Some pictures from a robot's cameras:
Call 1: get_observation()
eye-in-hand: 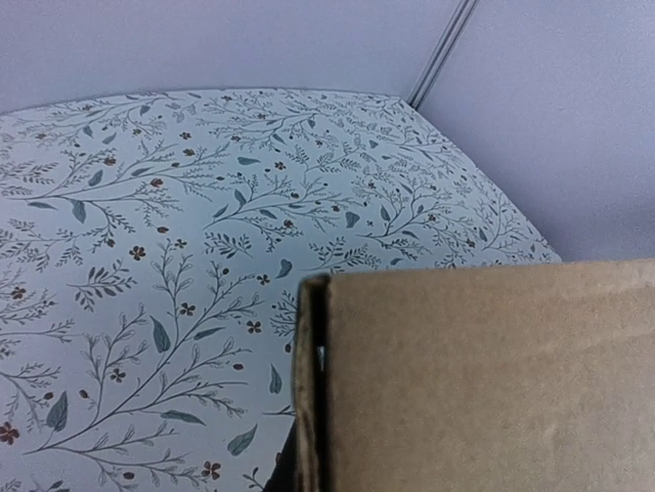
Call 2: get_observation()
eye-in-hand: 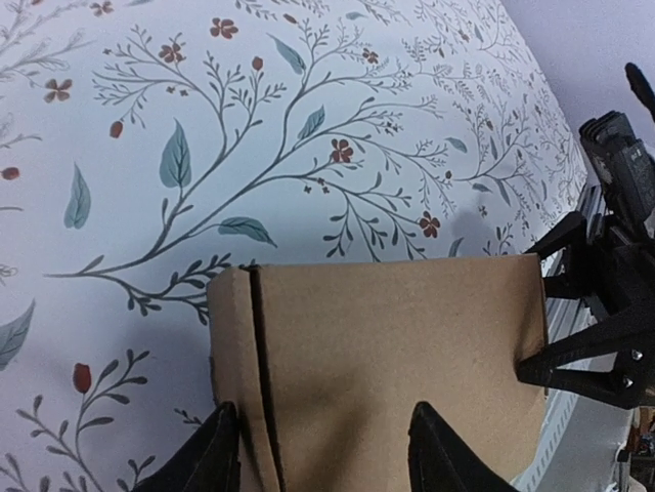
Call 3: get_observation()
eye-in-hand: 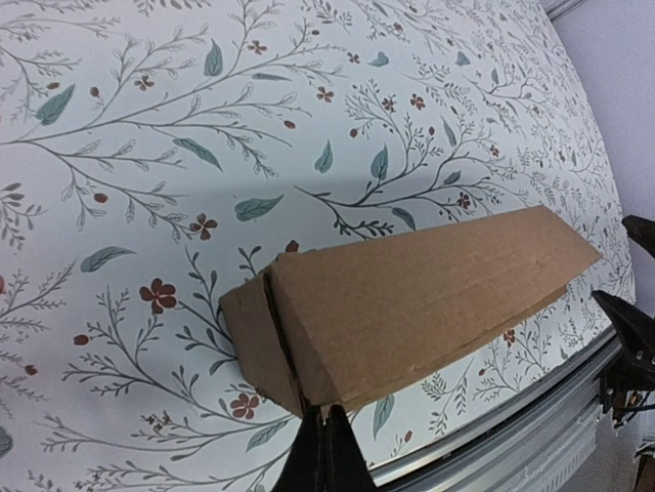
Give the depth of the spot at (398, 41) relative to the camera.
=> ~11.7 inches
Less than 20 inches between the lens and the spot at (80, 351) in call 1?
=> Yes
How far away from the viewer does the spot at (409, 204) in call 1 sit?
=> ~20.7 inches
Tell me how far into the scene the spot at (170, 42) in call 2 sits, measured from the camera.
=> ~5.7 inches
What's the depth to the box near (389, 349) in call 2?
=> ~4.5 inches
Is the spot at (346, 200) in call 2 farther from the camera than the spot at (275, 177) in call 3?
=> No
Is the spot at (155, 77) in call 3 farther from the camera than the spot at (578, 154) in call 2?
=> No
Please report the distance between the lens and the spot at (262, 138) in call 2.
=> ~6.4 inches
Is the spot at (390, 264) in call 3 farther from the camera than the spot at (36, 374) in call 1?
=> No
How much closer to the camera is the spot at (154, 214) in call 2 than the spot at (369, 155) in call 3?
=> 4.7 inches
